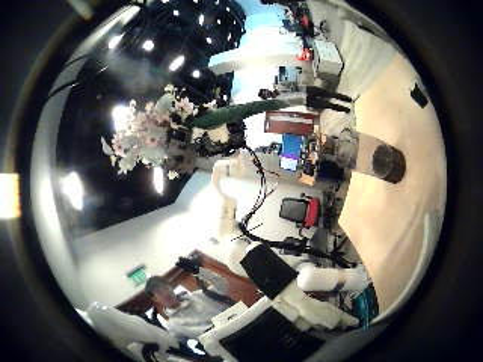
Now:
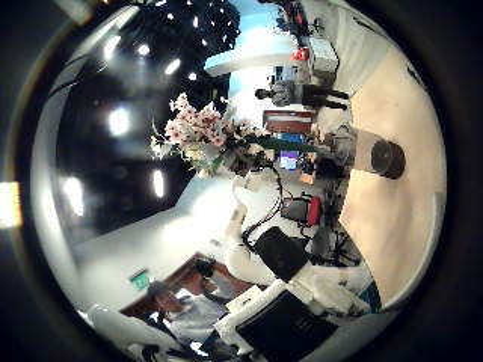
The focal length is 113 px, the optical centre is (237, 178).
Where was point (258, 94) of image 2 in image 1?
[261, 94]
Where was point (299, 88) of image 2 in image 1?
[303, 89]
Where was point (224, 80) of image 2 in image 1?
[227, 79]
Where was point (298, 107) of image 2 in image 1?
[301, 109]
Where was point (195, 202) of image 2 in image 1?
[194, 200]
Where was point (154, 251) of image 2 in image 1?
[153, 247]
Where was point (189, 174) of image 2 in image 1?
[188, 172]
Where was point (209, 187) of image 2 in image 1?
[207, 186]
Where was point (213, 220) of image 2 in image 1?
[212, 219]
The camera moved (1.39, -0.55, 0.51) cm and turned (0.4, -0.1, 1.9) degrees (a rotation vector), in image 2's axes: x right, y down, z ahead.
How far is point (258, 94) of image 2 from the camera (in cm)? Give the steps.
In image 1: (261, 94)
Lens distortion: too large to triangulate
Depth ≈ 161.4 cm
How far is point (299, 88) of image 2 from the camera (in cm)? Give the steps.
In image 1: (303, 89)
Lens distortion: too large to triangulate
Depth ≈ 125.3 cm
